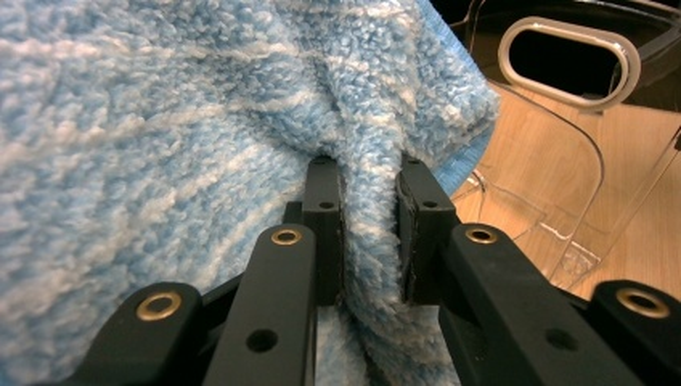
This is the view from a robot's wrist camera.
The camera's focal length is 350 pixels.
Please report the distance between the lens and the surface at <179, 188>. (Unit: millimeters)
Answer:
Approx. 86 millimeters
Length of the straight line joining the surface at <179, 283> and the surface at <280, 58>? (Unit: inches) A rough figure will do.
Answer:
Approx. 3 inches
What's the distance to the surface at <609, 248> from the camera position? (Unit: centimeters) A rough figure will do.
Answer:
Approx. 24 centimeters
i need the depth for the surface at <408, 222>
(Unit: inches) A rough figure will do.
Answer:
Approx. 3 inches
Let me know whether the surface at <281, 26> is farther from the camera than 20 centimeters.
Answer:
No
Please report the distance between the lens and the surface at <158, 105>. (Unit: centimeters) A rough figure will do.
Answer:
Approx. 9 centimeters
